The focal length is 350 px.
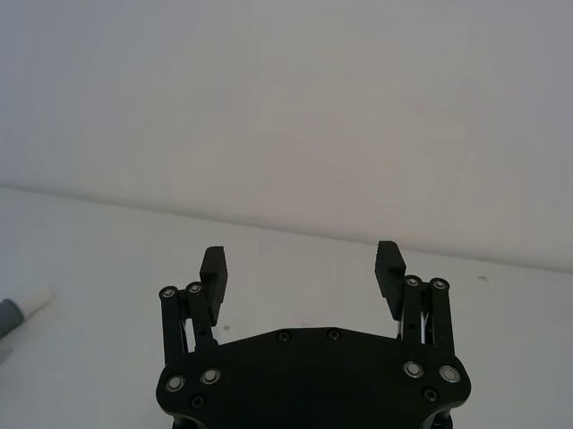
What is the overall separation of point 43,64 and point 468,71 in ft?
1.909

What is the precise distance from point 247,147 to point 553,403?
42.6cm

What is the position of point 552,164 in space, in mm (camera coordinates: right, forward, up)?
(314, 413, 59)

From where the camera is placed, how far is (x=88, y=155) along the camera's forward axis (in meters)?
0.576

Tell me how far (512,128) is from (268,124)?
294 mm

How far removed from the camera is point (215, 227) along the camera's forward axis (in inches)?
19.91

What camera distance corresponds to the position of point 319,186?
492 mm

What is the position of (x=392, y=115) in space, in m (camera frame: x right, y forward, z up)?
(0.126, 0.423, 0.119)

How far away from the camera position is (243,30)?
418 mm

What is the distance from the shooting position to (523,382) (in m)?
0.307

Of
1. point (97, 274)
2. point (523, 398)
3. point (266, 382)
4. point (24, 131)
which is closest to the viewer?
point (266, 382)

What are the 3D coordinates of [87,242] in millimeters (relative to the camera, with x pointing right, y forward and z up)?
(-263, 457, -37)

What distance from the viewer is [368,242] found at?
508 mm

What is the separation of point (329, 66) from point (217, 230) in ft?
0.856

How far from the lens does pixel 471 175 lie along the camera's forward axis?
43.9 centimetres

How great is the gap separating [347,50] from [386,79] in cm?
5.5

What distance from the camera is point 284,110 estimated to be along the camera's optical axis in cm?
45.2

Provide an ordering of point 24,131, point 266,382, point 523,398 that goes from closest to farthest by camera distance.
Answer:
point 266,382
point 523,398
point 24,131

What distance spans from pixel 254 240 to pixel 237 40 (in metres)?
0.253

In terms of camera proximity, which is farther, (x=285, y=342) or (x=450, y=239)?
(x=450, y=239)

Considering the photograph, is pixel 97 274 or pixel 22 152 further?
pixel 22 152

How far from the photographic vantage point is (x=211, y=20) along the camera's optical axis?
1.389 ft

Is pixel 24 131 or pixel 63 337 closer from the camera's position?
pixel 63 337
